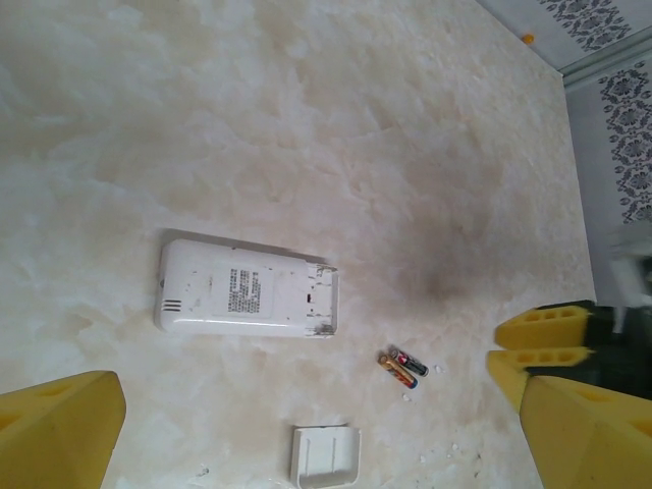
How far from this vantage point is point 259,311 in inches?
9.75

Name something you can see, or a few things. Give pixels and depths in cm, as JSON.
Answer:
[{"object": "batteries", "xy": [398, 371], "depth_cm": 32.9}]

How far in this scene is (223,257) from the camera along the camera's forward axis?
24.0 centimetres

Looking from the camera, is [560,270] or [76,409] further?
[560,270]

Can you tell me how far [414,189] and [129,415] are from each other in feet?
0.999

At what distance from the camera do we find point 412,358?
352mm

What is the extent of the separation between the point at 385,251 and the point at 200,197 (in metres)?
0.171

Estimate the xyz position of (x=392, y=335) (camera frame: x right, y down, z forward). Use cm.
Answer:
(6.3, 7.5, 34.2)

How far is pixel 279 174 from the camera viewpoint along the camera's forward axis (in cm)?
29.7

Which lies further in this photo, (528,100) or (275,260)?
(528,100)

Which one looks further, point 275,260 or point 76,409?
point 275,260

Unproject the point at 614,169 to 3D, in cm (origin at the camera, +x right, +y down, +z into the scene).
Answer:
(53.4, -14.2, 71.6)

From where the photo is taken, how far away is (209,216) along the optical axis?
0.257 m

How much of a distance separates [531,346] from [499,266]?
0.650 ft

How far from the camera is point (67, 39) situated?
22.1 cm

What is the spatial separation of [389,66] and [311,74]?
112 millimetres

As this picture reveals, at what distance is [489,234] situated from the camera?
47.2 centimetres

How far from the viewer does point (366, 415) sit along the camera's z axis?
310 millimetres
